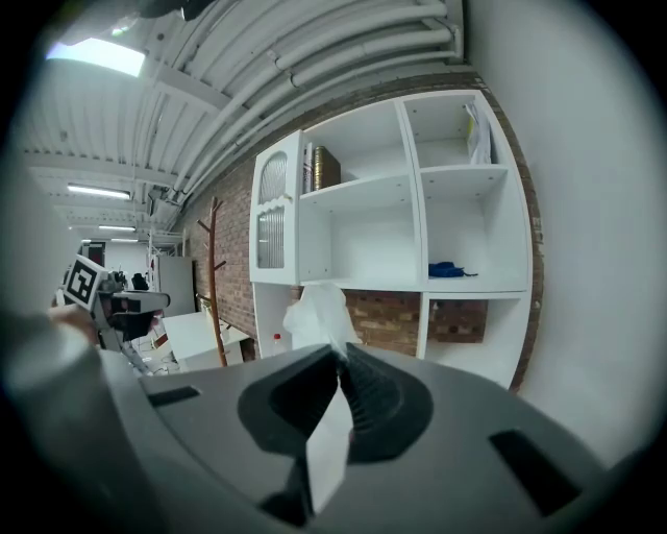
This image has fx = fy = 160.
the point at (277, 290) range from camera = 81.1 centimetres
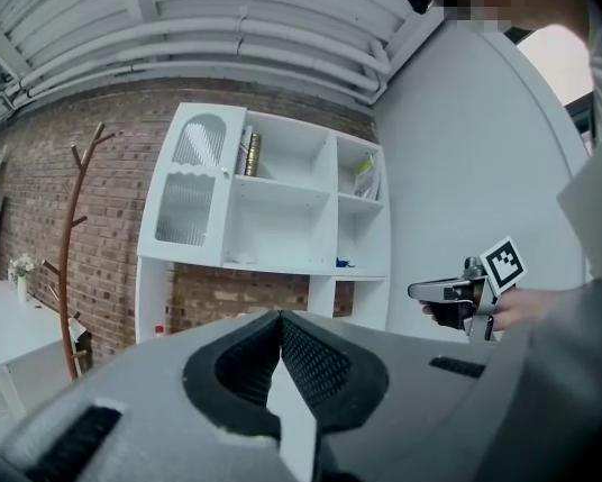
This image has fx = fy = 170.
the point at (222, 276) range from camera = 79.3 centimetres
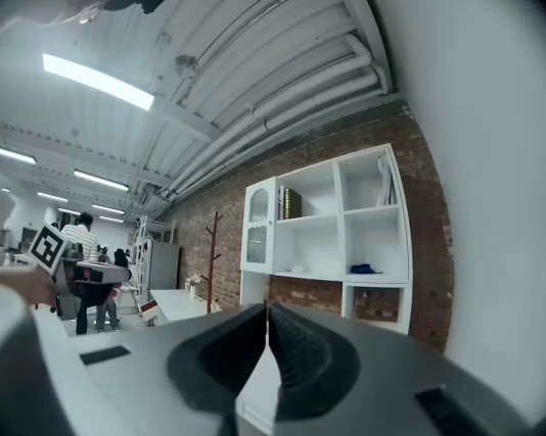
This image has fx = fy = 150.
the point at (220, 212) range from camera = 200.8 centimetres
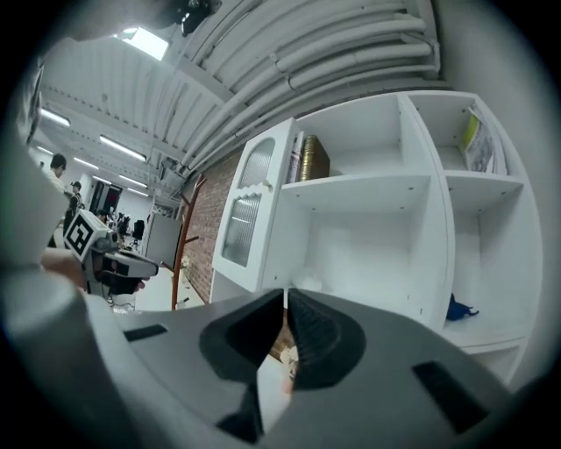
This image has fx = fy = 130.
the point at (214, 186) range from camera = 160.8 centimetres
